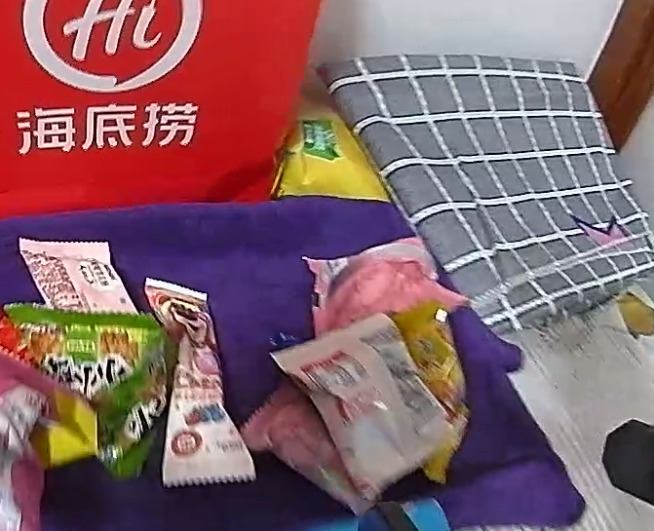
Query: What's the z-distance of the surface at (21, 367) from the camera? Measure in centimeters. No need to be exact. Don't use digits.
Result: Twenty-three centimetres
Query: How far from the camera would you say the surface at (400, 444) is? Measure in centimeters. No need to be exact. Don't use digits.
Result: Twenty-six centimetres
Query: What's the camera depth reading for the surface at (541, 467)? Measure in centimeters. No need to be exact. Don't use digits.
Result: Twenty-eight centimetres
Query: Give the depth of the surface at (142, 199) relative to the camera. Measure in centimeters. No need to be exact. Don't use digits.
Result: Thirty-three centimetres
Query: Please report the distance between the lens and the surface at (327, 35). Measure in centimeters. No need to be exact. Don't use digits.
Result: Forty-five centimetres
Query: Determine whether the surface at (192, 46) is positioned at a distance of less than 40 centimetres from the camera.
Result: Yes
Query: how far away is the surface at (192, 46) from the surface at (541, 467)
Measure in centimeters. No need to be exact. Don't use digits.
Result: Twenty-seven centimetres
